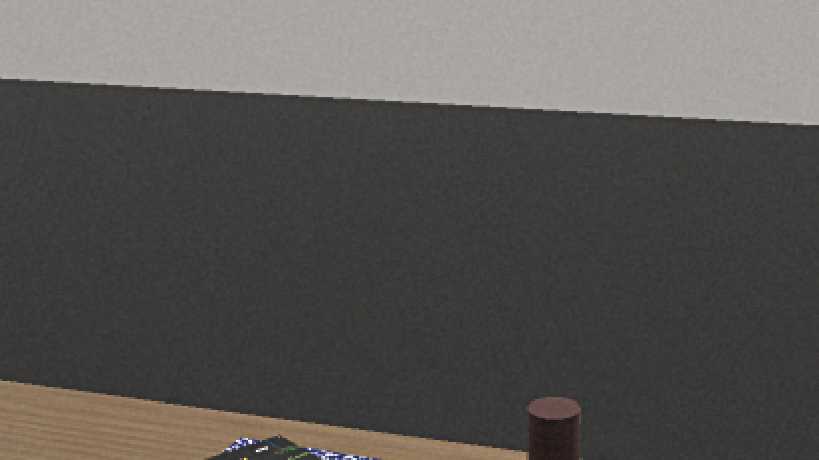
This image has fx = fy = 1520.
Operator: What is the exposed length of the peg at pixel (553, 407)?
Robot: 5.8 centimeters
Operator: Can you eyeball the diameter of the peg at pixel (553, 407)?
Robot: 1.8 centimeters
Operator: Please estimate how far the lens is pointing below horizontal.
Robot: 17°
